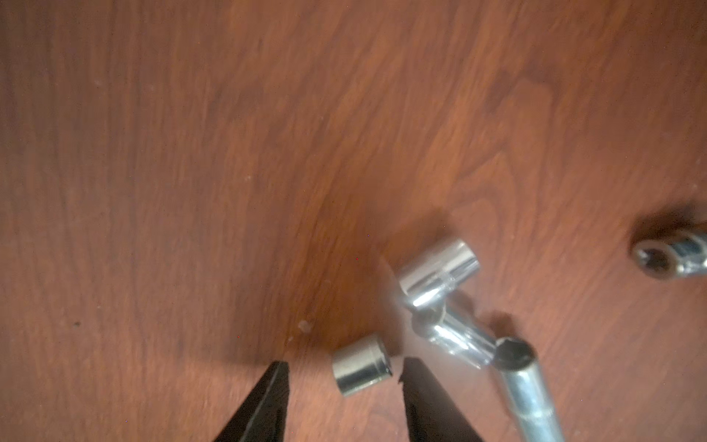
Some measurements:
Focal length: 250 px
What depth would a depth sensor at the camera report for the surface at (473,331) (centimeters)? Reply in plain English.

The surface at (473,331) has a depth from the camera of 8.7 cm.

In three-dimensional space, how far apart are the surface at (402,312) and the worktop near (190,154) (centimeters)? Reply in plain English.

The actual distance between the surface at (402,312) and the worktop near (190,154) is close to 9.5 cm.

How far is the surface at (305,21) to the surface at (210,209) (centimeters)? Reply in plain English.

The distance separating the surface at (305,21) and the surface at (210,209) is roughly 6.5 cm.

